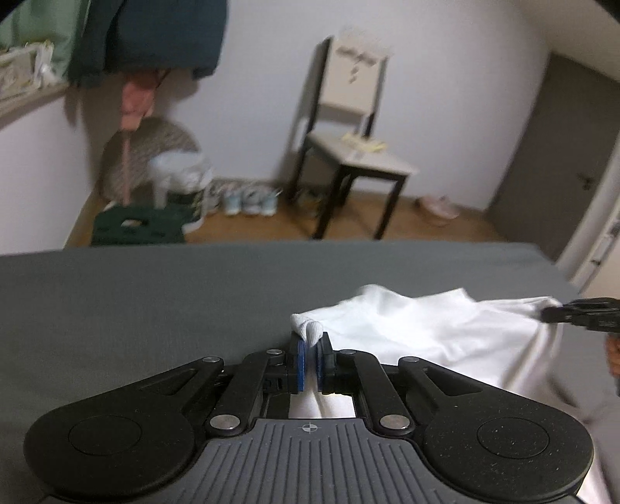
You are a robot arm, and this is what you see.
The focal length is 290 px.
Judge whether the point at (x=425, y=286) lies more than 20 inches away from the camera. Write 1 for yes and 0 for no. 0
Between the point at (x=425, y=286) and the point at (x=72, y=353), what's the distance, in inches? around 16.9 inches
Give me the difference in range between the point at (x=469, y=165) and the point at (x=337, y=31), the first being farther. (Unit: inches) around 32.1 inches
